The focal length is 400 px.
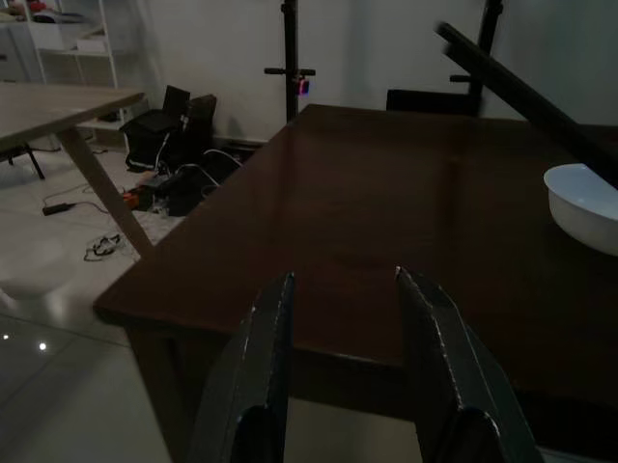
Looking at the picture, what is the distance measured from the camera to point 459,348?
0.07 meters

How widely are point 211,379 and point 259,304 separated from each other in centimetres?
2.0

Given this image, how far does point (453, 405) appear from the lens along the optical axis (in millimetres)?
66

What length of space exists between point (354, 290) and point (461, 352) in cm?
25.4

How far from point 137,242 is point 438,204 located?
0.76 m

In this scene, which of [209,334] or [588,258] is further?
[588,258]

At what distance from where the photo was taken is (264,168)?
0.57 m

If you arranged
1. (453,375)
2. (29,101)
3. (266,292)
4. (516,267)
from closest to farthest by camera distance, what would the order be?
(453,375) < (266,292) < (516,267) < (29,101)

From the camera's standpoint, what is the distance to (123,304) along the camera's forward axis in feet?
1.04

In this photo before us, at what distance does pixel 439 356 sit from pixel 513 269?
1.044 feet

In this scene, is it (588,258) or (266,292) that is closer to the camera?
(266,292)

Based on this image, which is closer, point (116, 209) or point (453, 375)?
point (453, 375)

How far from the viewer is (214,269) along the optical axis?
1.148 ft

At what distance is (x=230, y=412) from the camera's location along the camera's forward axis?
65 millimetres

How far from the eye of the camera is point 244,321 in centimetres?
8.6

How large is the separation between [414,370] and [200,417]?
0.04m

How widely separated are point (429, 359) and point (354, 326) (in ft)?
0.70

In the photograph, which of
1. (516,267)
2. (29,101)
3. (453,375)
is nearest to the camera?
(453,375)

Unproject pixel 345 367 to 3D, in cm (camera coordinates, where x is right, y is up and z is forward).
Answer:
(2.3, -9.2, 27.2)

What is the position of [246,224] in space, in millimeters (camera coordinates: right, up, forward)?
(-69, 9, 419)

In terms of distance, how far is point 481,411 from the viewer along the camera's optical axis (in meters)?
0.06

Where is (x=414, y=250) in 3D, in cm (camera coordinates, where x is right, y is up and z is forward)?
(9.8, -1.6, 38.0)

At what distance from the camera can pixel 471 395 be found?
0.216ft
